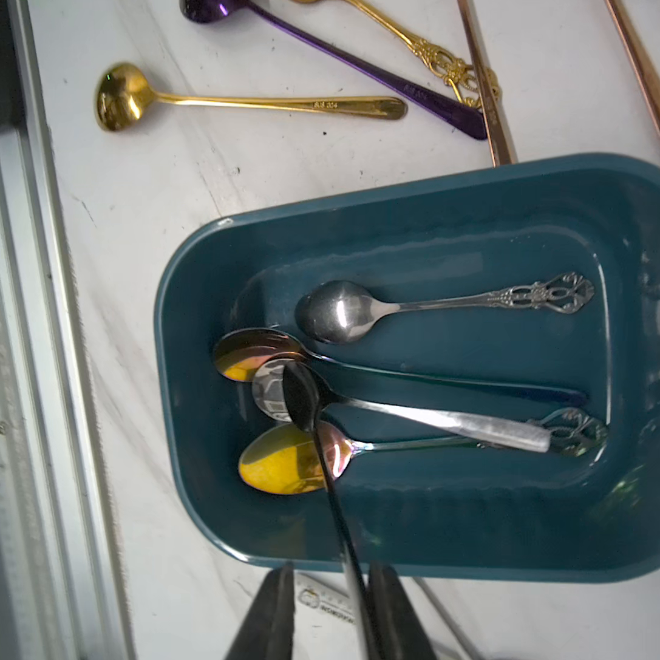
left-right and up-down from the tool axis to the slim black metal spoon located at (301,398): Left 1.9 cm, down 4.1 cm
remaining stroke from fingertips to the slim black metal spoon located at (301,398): 14.4 cm
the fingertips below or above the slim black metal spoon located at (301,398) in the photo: Below
